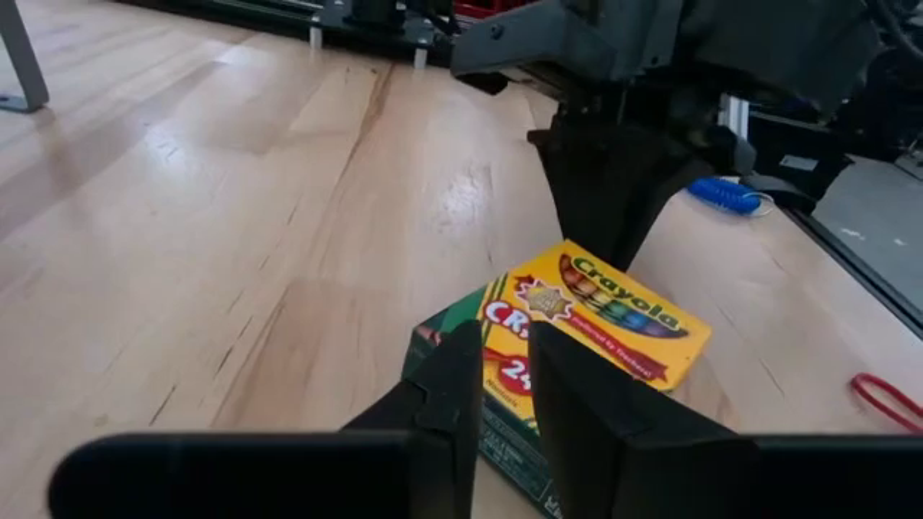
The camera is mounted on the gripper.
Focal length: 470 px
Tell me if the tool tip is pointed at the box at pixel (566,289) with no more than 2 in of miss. yes
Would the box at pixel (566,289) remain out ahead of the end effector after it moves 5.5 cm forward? yes
